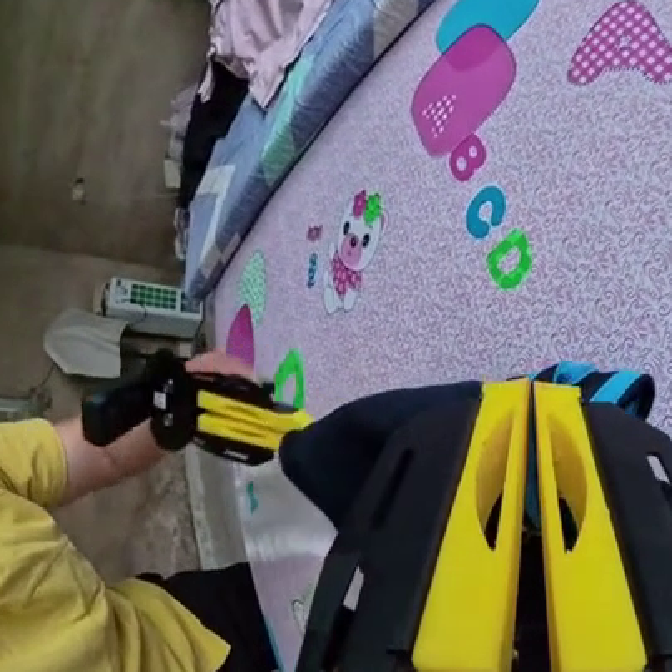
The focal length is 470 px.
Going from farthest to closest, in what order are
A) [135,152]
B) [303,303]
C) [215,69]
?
[135,152]
[215,69]
[303,303]

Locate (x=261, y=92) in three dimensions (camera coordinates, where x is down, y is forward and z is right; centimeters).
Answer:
(-58.5, 111.2, -21.6)

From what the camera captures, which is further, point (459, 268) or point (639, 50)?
point (459, 268)

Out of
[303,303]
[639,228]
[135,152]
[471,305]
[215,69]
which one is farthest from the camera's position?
[135,152]

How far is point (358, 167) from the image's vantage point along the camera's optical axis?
0.814m

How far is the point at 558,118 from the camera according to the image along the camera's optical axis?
1.489 ft

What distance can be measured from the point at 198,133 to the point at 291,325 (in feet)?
3.170

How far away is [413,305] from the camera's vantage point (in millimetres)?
617

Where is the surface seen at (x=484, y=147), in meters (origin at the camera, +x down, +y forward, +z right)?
(-0.241, 0.548, 0.170)

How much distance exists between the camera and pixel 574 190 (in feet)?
1.379

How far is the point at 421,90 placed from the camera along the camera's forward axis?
2.281 feet

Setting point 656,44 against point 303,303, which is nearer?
point 656,44

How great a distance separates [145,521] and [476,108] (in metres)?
4.865

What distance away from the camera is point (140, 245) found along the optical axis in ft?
18.321

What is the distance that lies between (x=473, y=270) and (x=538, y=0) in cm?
39.2

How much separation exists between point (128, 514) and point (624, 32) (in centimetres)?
509.4

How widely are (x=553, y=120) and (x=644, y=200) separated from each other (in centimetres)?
16.6

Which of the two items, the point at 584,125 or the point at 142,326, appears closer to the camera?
the point at 584,125

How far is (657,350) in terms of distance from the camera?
32.0 cm

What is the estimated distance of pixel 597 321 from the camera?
1.230 ft

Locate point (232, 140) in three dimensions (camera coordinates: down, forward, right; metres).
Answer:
(-0.532, 1.295, -0.315)

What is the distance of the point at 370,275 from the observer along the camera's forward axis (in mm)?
720

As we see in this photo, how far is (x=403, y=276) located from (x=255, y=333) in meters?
0.528
